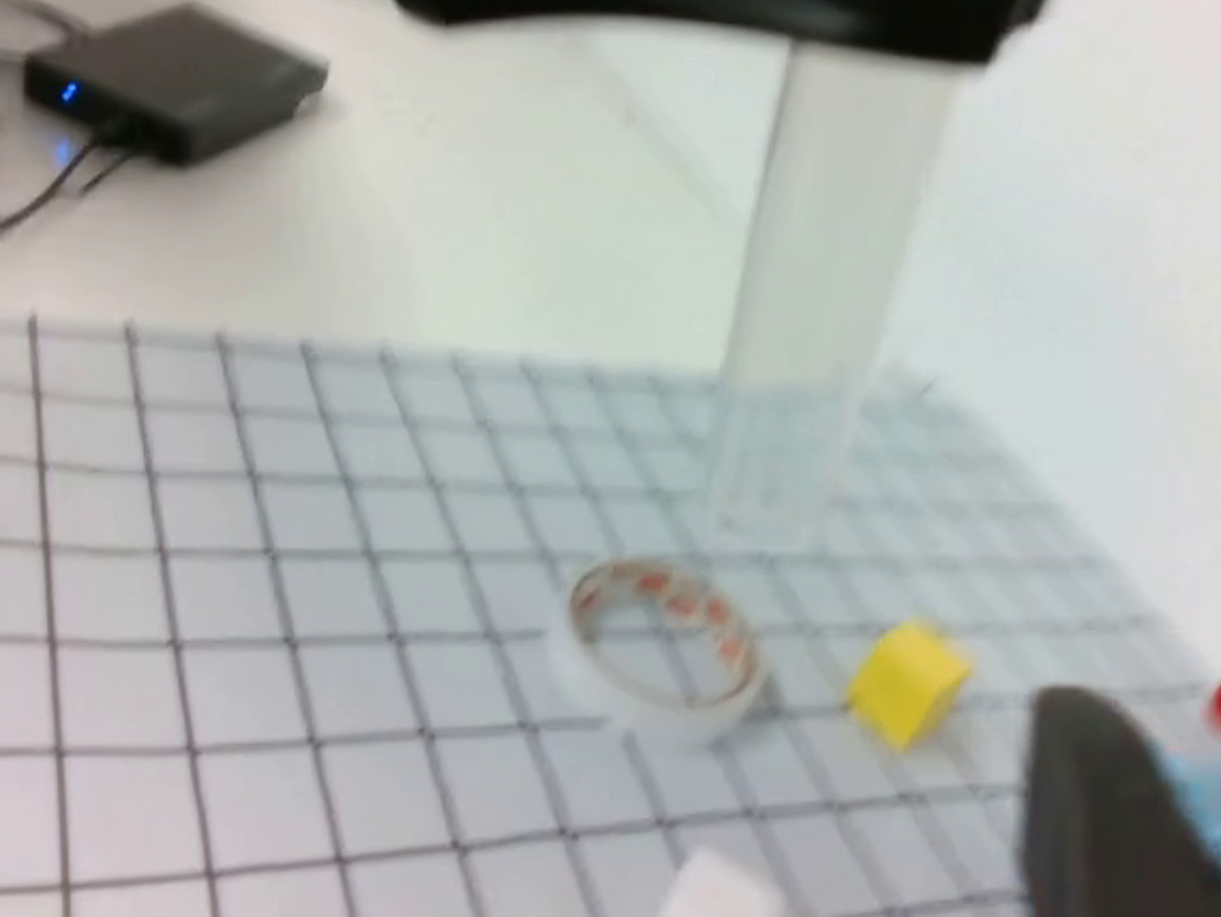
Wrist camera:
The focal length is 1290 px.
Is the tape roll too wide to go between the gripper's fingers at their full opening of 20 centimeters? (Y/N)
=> N
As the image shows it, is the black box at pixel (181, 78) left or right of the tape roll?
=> left
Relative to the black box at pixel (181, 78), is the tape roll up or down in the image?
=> down
